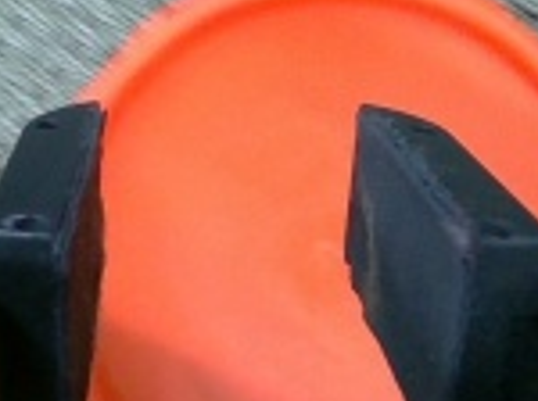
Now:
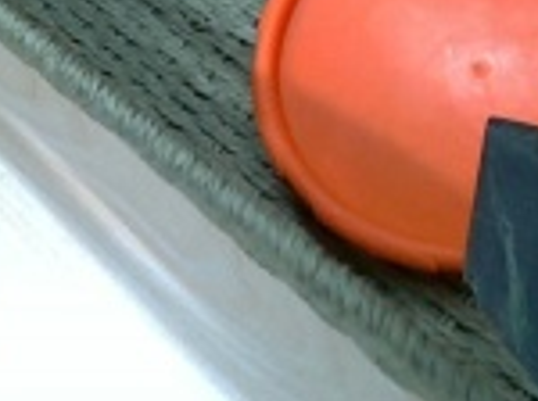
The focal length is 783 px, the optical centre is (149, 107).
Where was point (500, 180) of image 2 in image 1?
on the gripper
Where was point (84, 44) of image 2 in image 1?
out of view
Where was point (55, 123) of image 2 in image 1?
out of view
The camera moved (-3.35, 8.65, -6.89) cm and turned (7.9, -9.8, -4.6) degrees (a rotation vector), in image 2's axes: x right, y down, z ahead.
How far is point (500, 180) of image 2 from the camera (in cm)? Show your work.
Same point in image 1: it moves with the camera, so can't triangulate
Estimated depth ≈ 9.7 cm
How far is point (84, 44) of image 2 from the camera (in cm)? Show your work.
Same point in image 1: out of view, so can't triangulate
Estimated depth ≈ 35.4 cm
